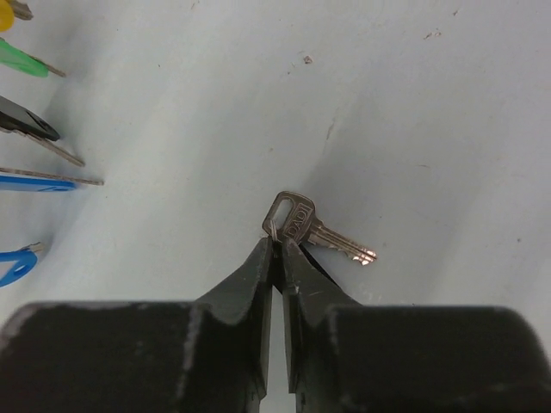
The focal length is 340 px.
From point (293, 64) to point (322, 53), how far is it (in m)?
0.015

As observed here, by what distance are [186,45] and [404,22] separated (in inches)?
4.33

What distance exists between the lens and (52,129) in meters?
0.165

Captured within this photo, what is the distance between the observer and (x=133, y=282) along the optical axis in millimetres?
165

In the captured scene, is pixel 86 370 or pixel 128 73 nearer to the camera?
pixel 86 370

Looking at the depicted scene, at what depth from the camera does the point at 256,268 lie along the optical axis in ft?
0.350

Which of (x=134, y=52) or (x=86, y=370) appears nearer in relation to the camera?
(x=86, y=370)

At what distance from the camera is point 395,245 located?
0.491 feet

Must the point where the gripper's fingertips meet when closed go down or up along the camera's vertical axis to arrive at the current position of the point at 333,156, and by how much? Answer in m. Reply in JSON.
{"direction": "up", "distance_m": 0.042}

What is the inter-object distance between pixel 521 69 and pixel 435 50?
41 mm

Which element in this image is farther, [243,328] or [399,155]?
[399,155]

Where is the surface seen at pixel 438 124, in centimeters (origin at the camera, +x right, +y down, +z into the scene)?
(7.5, -4.0, 15.8)

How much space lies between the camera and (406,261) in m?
0.147

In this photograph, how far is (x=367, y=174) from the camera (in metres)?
0.160

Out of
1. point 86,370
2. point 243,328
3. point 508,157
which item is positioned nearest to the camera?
point 86,370

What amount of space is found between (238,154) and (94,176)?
7.5cm

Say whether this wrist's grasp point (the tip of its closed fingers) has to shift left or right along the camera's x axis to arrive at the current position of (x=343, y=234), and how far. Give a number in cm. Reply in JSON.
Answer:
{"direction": "right", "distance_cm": 3.1}

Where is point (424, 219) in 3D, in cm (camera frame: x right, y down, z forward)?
(6.5, 0.5, 15.0)

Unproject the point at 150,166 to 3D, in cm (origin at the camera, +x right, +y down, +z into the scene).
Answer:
(-6.5, -2.1, 16.9)

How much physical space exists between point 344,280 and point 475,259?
0.057m

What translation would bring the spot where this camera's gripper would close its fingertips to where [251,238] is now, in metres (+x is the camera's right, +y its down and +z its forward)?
(-0.012, -0.002, 0.013)

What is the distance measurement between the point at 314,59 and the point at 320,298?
5.00 inches

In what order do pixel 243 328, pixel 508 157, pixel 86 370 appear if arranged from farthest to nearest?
1. pixel 508 157
2. pixel 243 328
3. pixel 86 370

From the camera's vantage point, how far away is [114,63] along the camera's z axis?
0.175 metres

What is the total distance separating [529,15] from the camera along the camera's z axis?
159 mm

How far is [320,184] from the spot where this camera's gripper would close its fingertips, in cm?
3.7

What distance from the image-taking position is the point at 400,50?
16.3 cm
